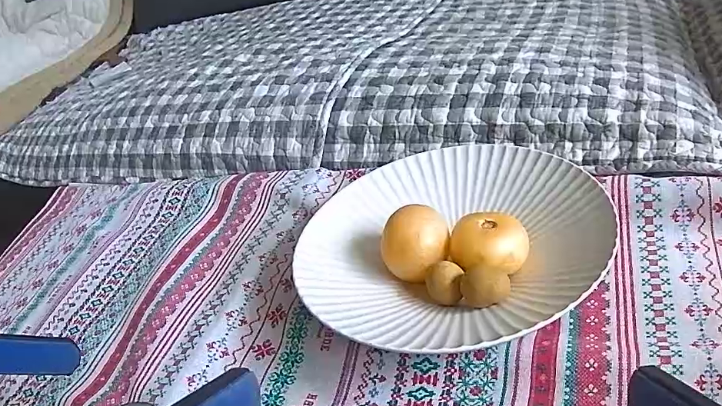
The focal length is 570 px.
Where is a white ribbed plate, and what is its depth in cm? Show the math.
Pixel: (343, 280)
Edges: (294, 280), (616, 218)
Apparent span = √((616 − 294)² + (280 − 218)²) = 328 px
Physical span ≈ 20.8 cm
Distance from the camera = focal length × physical span / apparent span = 570 × 20.8 / 328 = 36.1 cm
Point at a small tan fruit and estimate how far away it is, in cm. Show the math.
Pixel: (484, 287)
Edges: (461, 290), (509, 280)
Apparent span = √((509 − 461)² + (290 − 280)²) = 49 px
Physical span ≈ 2.9 cm
Distance from the camera = focal length × physical span / apparent span = 570 × 2.9 / 49 = 33.7 cm
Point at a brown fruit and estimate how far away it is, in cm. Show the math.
Pixel: (416, 231)
Edges: (387, 267), (439, 214)
Apparent span = √((439 − 387)² + (267 − 214)²) = 74 px
Physical span ≈ 4.8 cm
Distance from the camera = focal length × physical span / apparent span = 570 × 4.8 / 74 = 37.0 cm
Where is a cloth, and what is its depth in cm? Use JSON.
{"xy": [608, 75], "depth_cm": 48.7}
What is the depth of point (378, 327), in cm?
32.2
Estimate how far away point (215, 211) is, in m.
0.51
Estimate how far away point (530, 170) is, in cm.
42.2
